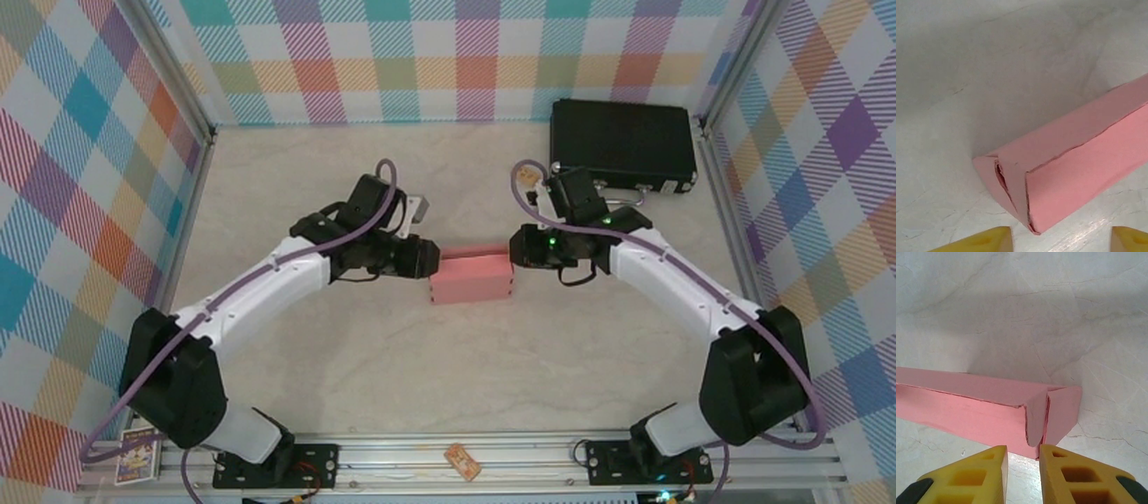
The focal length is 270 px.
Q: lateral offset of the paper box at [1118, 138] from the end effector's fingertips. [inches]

Right: 1.3 inches.

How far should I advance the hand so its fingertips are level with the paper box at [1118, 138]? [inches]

2.8 inches.

